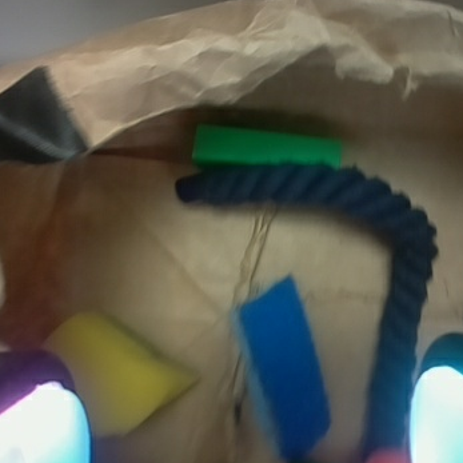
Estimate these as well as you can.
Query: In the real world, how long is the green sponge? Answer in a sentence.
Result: It's 60 millimeters long.
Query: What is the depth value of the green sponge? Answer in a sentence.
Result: It's roughly 181 millimeters from the lens.
